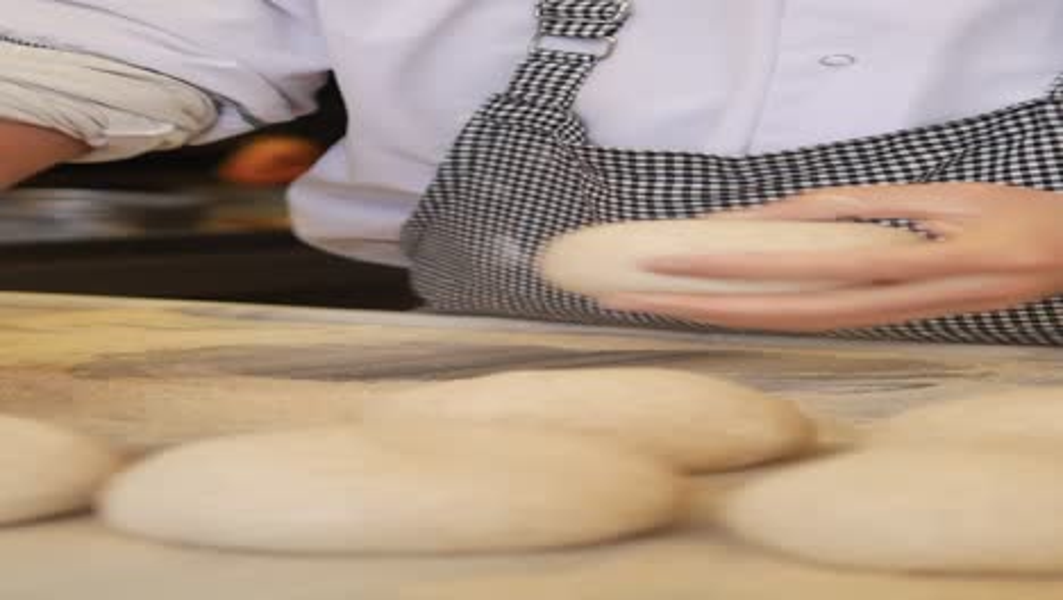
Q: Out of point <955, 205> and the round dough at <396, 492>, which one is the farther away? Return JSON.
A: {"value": "point <955, 205>"}
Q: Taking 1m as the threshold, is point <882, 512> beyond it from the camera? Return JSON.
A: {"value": false}
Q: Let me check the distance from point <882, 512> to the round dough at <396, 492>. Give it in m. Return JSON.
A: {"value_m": 0.156}
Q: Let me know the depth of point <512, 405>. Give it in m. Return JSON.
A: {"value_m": 0.921}
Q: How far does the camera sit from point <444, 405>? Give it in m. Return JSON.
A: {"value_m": 0.925}
